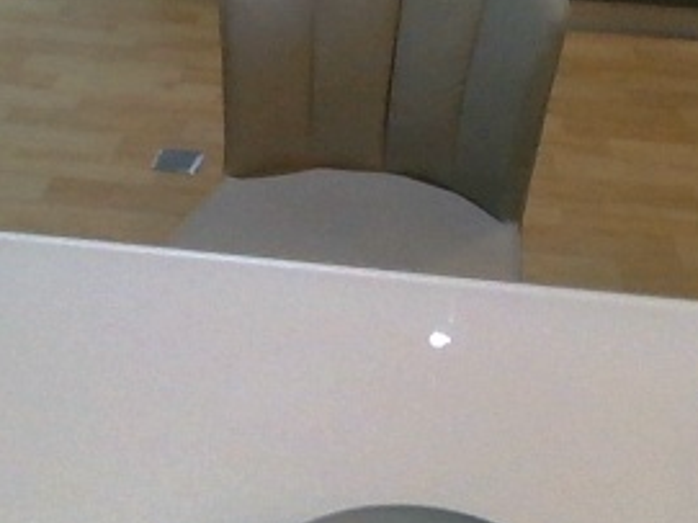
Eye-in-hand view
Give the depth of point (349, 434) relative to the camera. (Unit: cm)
Point (349, 434) sits about 63.3 cm away.

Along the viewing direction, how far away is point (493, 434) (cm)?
I'd estimate 64.0 cm.

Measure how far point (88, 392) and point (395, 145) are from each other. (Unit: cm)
They're about 80.0 cm apart.

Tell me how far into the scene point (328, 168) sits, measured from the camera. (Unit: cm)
I'd say 141.6 cm.

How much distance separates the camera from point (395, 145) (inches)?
Close to 54.3 in.

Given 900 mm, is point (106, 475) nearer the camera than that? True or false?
true

